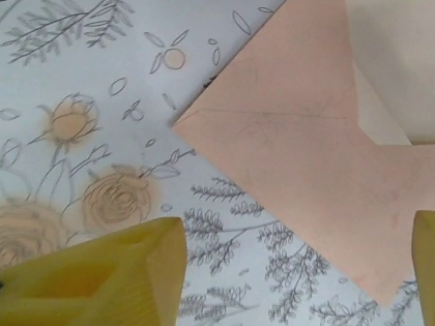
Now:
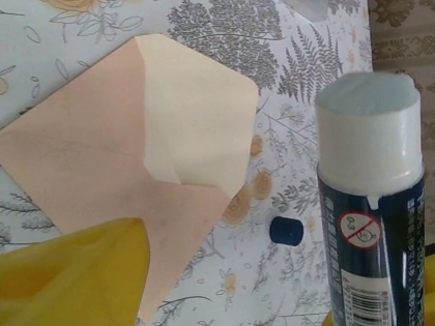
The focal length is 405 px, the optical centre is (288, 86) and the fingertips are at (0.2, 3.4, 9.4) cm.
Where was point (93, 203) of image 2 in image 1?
[304, 180]
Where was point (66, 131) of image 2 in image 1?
[259, 100]
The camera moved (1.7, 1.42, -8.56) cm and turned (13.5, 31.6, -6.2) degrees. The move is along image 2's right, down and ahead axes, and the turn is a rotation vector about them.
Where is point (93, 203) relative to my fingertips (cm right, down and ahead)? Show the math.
Same point in image 1: (304, 180)
Lens distortion: small
With the camera's turn undone = (304, 180) rotated by (-13.5, -31.6, 6.2) degrees = (28, 304)
Parallax in y = 304 − 203 = 101 px
Pixels from centre = 304 − 86 = 218 px
Depth = (focal length × move down − pixels from centre × move ahead) ÷ parallax = (405 × 1.42 − 218 × (-8.56)) ÷ 101 = (575.1 − (-1866.08)) ÷ 101 = 2441.18 ÷ 101 = 24.2 cm
Right of the camera ≈ -11.8 cm
Down from the camera ≈ 7.1 cm
Offset = (right, down, depth) − fingertips = (-11.8, 7.1, 24.2) − (0.2, 3.4, 9.4) = (-12.0, 3.7, 14.8) cm
Between the fingers? no
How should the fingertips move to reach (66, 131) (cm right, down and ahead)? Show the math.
Same point in image 1: (259, 100)
Lens distortion: small
With the camera's turn undone = (259, 100) rotated by (-13.5, -31.6, 6.2) degrees = (-19, 197)
Parallax in x = -19 − 66 = -85 px
Pixels from centre = -19 − 288 = -307 px
Depth = (focal length × move right − pixels from centre × move ahead) ÷ parallax = (405 × 1.7 − (-307) × (-8.56)) ÷ (-85) = (688.5 − 2627.92) ÷ (-85) = -1939.42 ÷ (-85) = 22.8 cm
Right of the camera = (x − centre x) × depth ÷ focal length = (66 − 288) × 22.8 ÷ 405 = -12.5 cm
Down from the camera = (y − centre y) × depth ÷ focal length = (131 − 86) × 22.8 ÷ 405 = 2.5 cm
Offset = (right, down, depth) − fingertips = (-12.5, 2.5, 22.8) − (0.2, 3.4, 9.4) = (-12.7, -0.9, 13.4) cm
Between the fingers? no
